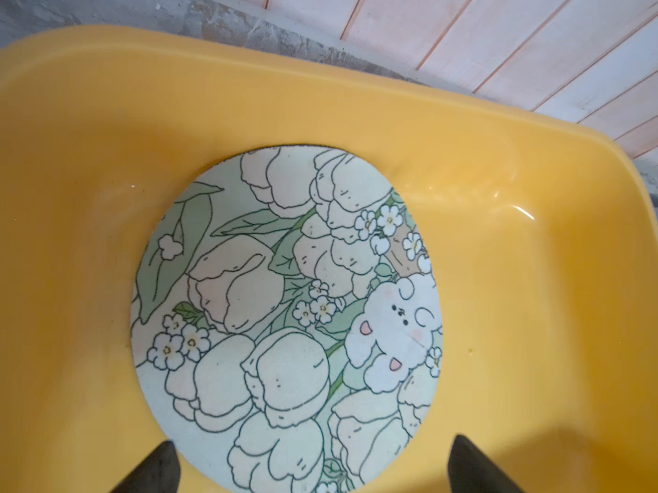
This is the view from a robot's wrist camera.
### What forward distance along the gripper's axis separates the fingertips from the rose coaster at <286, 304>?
around 7.8 centimeters

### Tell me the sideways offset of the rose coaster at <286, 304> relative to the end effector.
left: 1.6 centimeters

